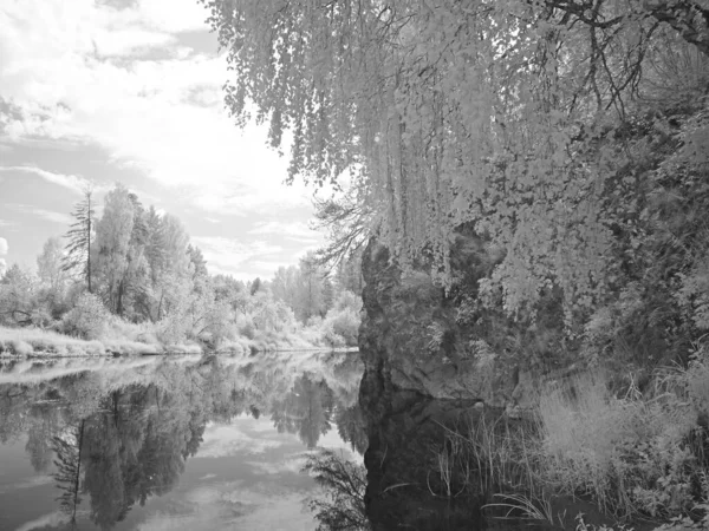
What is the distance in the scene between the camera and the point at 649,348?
252 inches

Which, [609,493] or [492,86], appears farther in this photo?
[609,493]

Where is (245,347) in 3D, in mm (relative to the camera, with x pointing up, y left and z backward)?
(-7121, 9478, -42281)

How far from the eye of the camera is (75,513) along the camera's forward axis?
5.27 m

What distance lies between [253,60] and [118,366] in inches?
844

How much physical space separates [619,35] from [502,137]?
291cm

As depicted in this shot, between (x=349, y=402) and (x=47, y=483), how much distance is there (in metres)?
8.97

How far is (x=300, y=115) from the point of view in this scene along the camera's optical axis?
3535 mm

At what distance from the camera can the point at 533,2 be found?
2371 mm

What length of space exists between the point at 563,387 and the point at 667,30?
5.41m

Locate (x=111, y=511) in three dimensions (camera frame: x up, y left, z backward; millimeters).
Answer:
(-2742, 2702, -5426)

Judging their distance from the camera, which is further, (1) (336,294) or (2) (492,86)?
(1) (336,294)

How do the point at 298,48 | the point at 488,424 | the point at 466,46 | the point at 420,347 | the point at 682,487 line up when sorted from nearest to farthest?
1. the point at 466,46
2. the point at 298,48
3. the point at 682,487
4. the point at 488,424
5. the point at 420,347

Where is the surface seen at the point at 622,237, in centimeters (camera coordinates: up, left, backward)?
(40, -385, -701)

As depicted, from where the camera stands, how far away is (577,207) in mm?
4297

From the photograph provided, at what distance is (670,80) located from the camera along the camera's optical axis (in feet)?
24.2

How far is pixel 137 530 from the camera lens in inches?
195

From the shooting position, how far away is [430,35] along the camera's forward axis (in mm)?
2463

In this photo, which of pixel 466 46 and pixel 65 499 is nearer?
pixel 466 46

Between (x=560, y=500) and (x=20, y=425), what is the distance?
942 centimetres

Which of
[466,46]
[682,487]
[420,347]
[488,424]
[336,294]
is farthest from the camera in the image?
[336,294]

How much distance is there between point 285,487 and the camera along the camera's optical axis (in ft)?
21.5

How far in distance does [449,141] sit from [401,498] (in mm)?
4513
